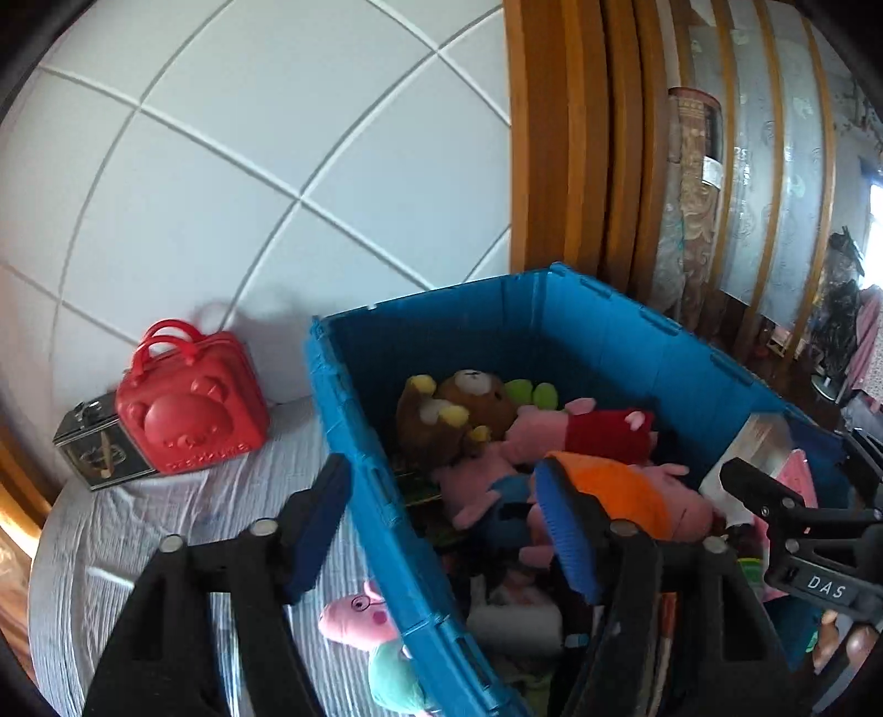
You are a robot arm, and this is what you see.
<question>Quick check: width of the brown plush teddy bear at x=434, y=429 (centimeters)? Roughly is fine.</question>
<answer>10</answer>
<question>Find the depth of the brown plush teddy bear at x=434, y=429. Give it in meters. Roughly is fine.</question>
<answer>0.38</answer>
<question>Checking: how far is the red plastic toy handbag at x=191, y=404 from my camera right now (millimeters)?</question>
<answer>470</answer>
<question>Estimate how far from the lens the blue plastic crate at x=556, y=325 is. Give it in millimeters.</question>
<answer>533</answer>
